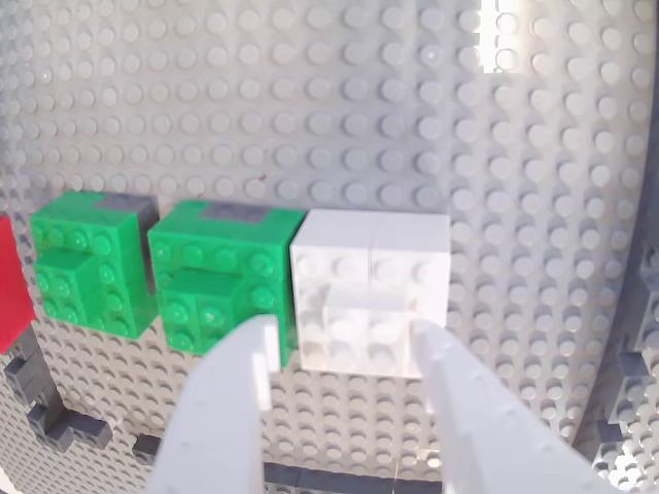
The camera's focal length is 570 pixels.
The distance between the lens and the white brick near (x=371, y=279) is 115 millimetres.
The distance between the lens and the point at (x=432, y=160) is 125 millimetres.
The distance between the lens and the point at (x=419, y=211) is 130 millimetres.
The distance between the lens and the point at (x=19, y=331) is 156 millimetres.
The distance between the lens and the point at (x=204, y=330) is 119 millimetres.
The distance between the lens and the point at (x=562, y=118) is 116 millimetres.
